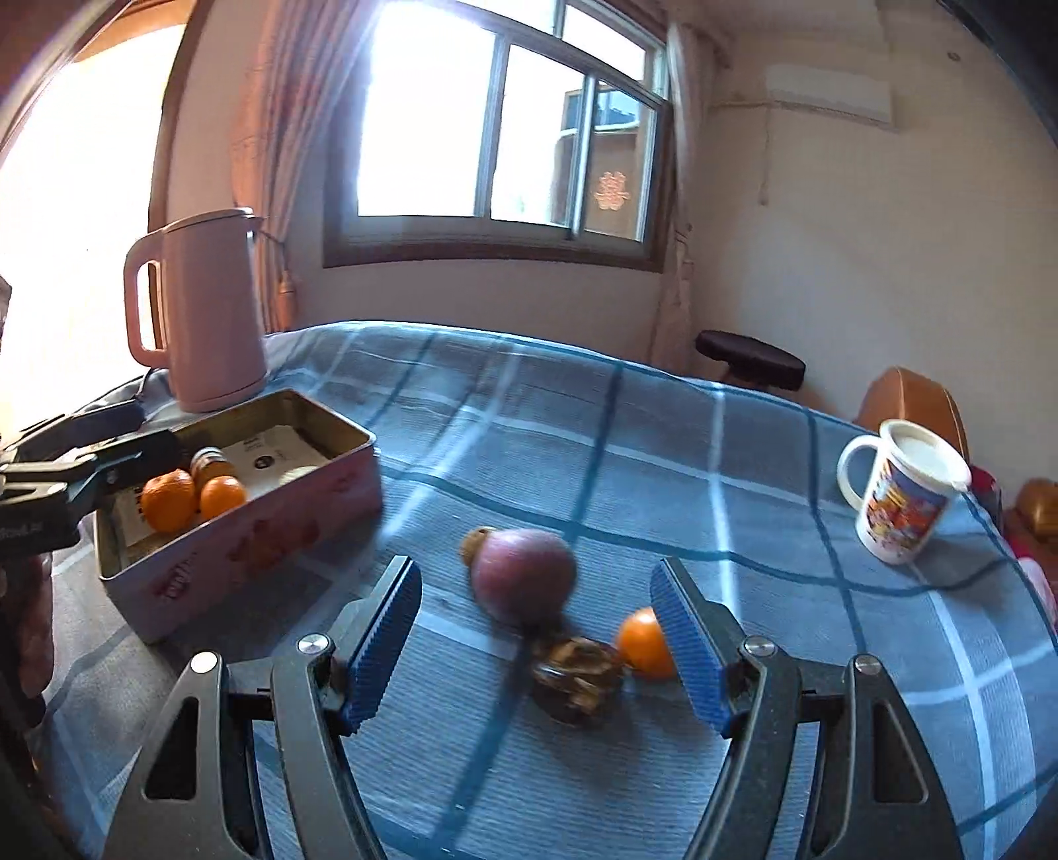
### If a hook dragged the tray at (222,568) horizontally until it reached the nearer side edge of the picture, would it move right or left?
left

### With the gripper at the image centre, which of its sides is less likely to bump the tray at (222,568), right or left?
right

